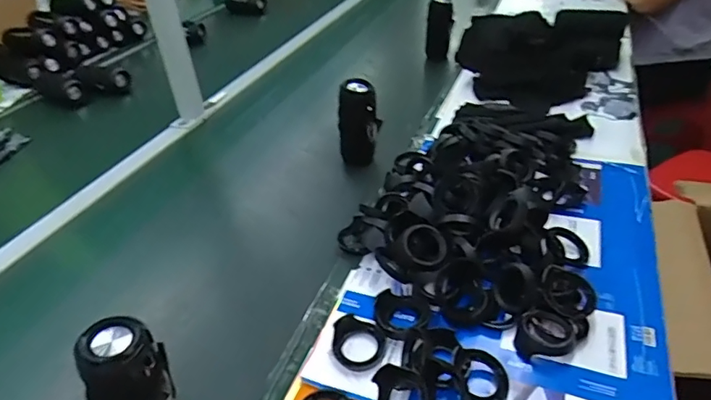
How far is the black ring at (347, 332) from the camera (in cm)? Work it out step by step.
Endpoints: (352, 314), (353, 370)
Physical size: about 6.4 cm
Size in pixels = sqrt((353 - 352)^2 + (370 - 314)^2) = 56 px
Focal length: about 500 px
Depth = focal length * physical size / size in pixels = 500 * 6.4 / 56 = 57.1 cm
